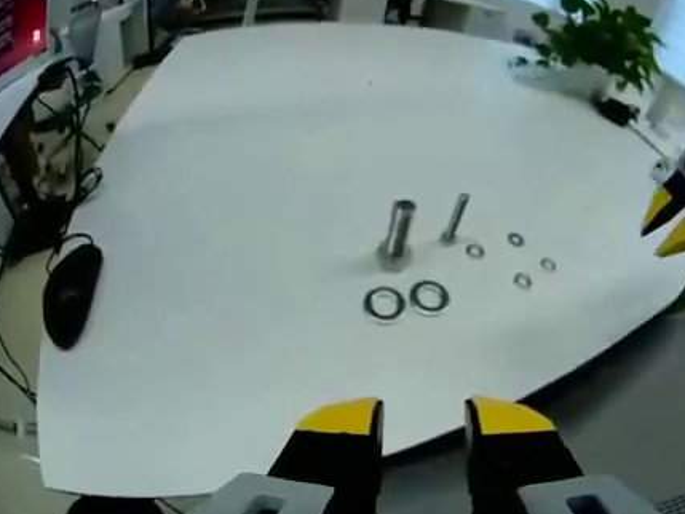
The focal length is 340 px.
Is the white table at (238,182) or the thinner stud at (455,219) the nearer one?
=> thinner stud
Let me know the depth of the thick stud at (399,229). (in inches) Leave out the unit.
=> 11.3
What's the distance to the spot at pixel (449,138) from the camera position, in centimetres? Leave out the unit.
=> 48.0
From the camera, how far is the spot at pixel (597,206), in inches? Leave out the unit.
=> 15.8
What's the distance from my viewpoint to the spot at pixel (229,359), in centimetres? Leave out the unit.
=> 25.5
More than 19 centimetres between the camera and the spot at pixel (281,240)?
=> Yes
